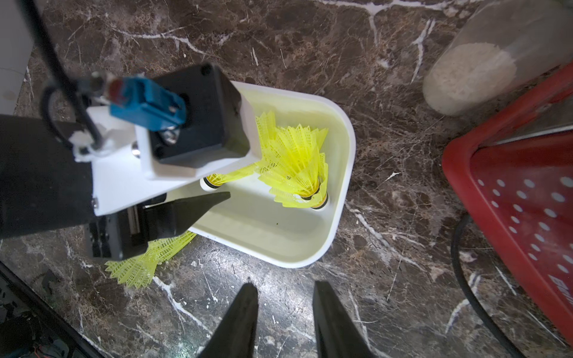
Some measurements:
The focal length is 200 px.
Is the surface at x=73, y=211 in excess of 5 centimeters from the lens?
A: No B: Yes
B: Yes
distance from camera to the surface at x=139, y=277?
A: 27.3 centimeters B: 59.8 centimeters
A: 27.3 centimeters
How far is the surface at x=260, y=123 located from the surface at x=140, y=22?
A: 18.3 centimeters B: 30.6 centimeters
B: 30.6 centimeters
